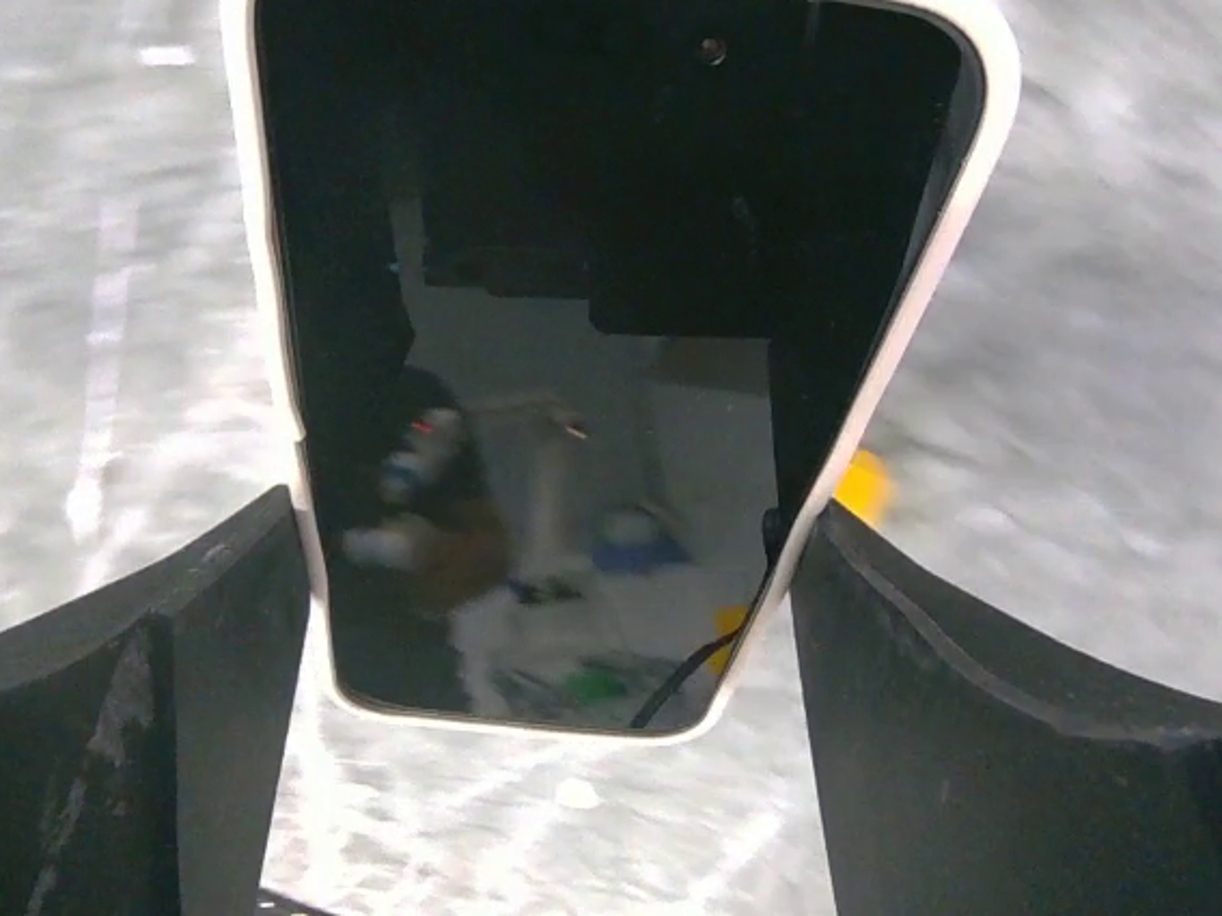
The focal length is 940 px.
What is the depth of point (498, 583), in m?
0.141
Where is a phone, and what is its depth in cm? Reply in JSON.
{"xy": [623, 108], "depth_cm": 8.9}
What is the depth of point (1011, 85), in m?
0.086
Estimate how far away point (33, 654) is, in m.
0.081
